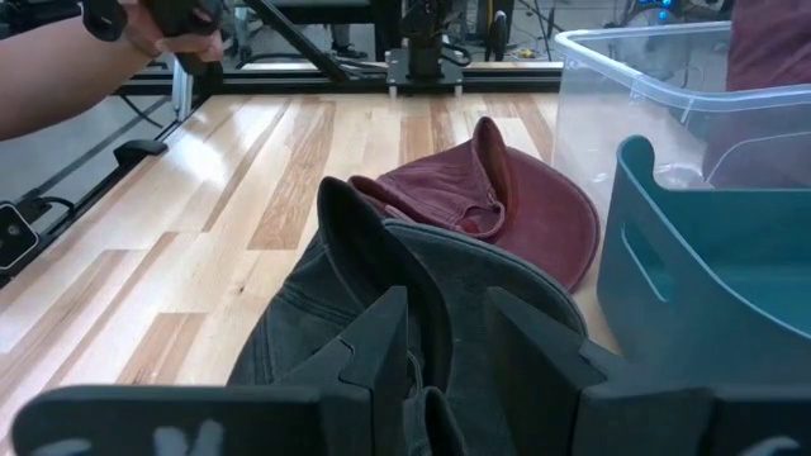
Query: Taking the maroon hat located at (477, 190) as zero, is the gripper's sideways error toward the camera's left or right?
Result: left
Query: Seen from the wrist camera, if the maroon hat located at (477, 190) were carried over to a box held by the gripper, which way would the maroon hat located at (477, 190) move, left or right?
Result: left
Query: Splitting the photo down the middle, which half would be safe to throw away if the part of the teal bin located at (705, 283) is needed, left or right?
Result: left
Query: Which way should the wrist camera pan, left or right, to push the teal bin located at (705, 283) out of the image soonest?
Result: left
